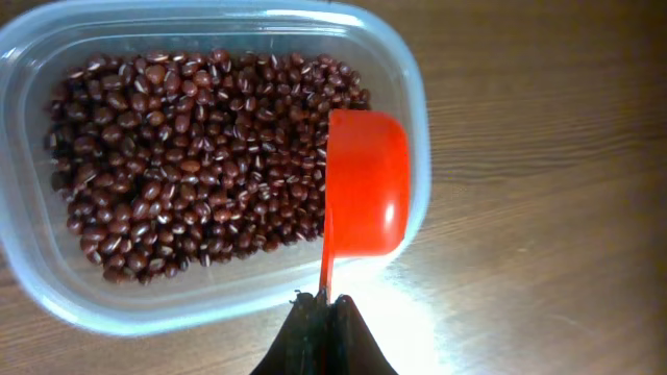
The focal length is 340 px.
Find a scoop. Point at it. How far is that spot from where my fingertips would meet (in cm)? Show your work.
Where the fingertips would meet: pixel (329, 311), depth ≈ 9.5 cm
Scoop: pixel (367, 199), depth ≈ 10.6 cm
Ahead = object depth − fingertip depth = 10.6 − 9.5 = 1.1 cm
Right of the fingertips ≈ 1.2 cm
Down from the fingertips ≈ -3.1 cm
Distance = √(ahead² + right² + down²) = √(1.1² + 1.2² + (-3.1)²) = 3.5 cm
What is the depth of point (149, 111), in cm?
13.3
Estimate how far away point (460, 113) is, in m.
0.258
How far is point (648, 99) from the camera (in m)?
0.347
